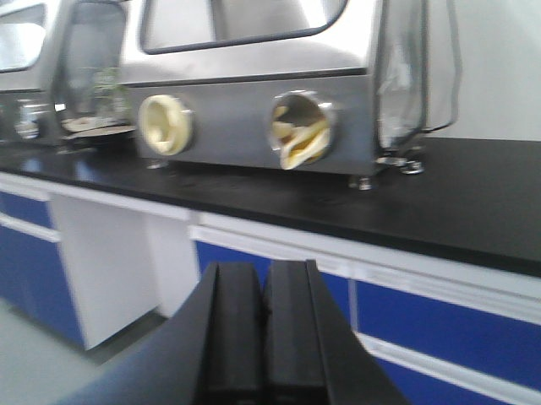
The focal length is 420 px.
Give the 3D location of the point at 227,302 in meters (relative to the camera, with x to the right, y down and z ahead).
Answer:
(-0.008, 0.028, 0.100)

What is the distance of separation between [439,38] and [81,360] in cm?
164.5

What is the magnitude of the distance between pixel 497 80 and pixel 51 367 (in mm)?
1764

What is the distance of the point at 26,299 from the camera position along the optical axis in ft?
5.658

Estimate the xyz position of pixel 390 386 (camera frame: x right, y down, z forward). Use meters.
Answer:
(0.022, 0.035, 0.071)

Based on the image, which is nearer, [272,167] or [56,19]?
[272,167]

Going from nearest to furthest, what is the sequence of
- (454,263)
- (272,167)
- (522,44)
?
1. (454,263)
2. (272,167)
3. (522,44)

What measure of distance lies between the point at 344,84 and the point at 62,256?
3.635 feet

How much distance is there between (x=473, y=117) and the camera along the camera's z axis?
1183 millimetres

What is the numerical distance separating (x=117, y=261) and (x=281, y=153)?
976 mm

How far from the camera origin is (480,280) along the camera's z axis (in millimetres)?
593

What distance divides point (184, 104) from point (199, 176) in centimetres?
18.3

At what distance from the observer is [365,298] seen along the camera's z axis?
2.372ft

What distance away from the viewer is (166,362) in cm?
7.5

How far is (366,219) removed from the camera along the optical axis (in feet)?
2.306

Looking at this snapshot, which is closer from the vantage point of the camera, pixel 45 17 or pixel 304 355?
pixel 304 355

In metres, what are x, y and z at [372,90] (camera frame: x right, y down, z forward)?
(0.208, -0.175, 0.781)

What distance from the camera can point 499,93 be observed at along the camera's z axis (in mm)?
1131

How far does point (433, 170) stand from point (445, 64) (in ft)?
1.400

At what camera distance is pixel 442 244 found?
1.982ft

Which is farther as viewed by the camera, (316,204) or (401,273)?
(316,204)

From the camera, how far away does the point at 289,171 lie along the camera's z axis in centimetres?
99.9

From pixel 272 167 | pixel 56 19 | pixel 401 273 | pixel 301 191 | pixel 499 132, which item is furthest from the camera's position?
pixel 56 19
